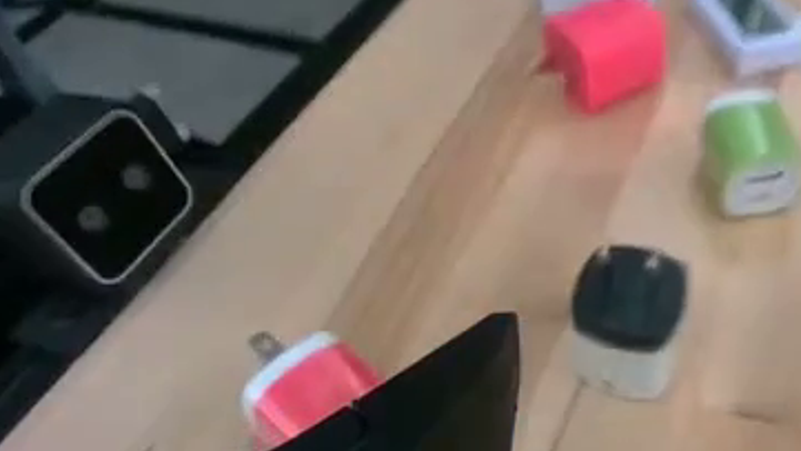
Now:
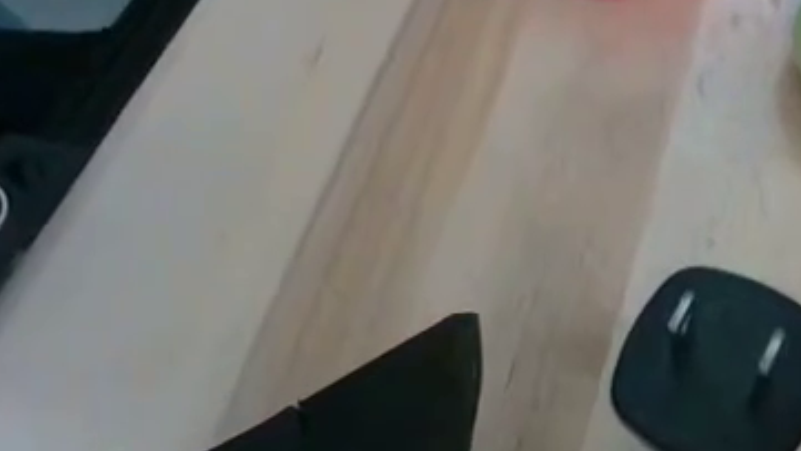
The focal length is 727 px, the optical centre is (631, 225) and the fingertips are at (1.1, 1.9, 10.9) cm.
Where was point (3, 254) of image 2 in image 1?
[177, 234]
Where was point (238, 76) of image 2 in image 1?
[334, 150]
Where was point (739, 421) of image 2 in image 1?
[638, 311]
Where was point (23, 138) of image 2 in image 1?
[195, 168]
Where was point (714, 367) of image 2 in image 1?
[625, 282]
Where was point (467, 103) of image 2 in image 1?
[491, 171]
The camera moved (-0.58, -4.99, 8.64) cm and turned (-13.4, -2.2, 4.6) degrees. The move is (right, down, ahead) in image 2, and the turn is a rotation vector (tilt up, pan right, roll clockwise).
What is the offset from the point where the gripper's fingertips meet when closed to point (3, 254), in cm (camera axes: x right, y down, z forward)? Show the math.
In image 1: (177, 234)
Lens distortion: small
Corrected for the turn = (177, 234) rotated by (13.4, 2.2, -4.6) degrees = (202, 99)
Disparity in x = 202 - 3 = 199 px
Pixels from centre = 202 - 631 = -429 px
Depth = (focal length * move right - pixels from centre * move ahead) / disparity = (727 * (-0.58) - (-429) * 8.64) / 199 = (-421.66 - (-3706.56)) / 199 = 3284.9 / 199 = 16.5 cm
Right of the camera: about -14.5 cm
Down from the camera: about 0.7 cm
Offset = (right, down, depth) - fingertips = (-14.5, 0.7, 16.5) - (1.1, 1.9, 10.9) = (-15.6, -1.2, 5.6) cm
Between the fingers? no
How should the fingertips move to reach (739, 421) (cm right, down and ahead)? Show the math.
In image 1: (638, 311)
Lens distortion: small
Corrected for the turn = (638, 311) rotated by (13.4, 2.2, -4.6) degrees = (666, 138)
Disparity in y = 138 - 421 = -283 px
Pixels from centre = 138 - 225 = -87 px
Depth = (focal length * move down - pixels from centre * move ahead) / disparity = (727 * (-4.99) - (-87) * 8.64) / (-283) = (-3627.73 - (-751.68)) / (-283) = -2876.05 / (-283) = 10.2 cm
Right of the camera = (x - centre x) * depth / focal length = (739 - 631) * 10.2 / 727 = 1.5 cm
Down from the camera = (y - centre y) * depth / focal length = (421 - 225) * 10.2 / 727 = 2.7 cm
Offset = (right, down, depth) - fingertips = (1.5, 2.7, 10.2) - (1.1, 1.9, 10.9) = (0.4, 0.8, -0.7) cm
Between the fingers? yes
